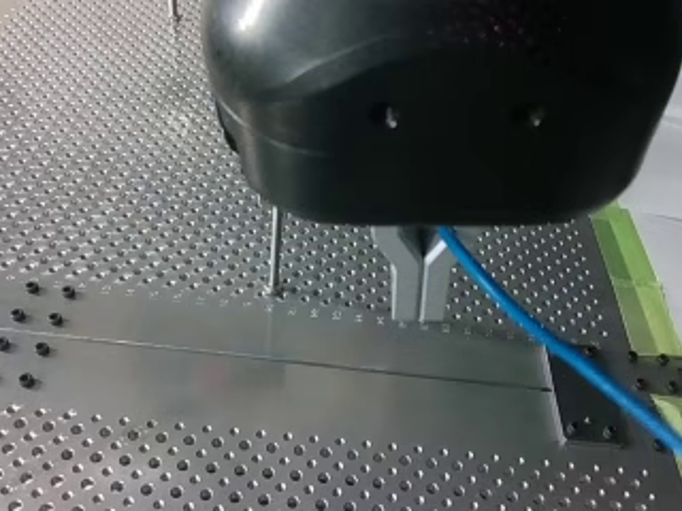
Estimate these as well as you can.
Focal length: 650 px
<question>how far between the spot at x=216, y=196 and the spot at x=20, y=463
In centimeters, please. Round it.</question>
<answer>31 centimeters</answer>
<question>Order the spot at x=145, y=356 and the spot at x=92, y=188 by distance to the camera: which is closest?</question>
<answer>the spot at x=145, y=356</answer>
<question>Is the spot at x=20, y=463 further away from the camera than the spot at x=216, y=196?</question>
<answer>no</answer>
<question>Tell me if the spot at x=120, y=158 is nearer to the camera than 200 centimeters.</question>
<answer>yes</answer>
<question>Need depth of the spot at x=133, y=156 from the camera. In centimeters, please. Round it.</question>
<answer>70 centimeters</answer>
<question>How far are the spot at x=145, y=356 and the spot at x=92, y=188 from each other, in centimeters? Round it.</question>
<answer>22 centimeters</answer>
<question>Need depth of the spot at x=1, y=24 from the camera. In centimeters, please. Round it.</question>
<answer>86 centimeters</answer>
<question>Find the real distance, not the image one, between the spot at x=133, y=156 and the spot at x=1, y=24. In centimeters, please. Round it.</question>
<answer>33 centimeters</answer>
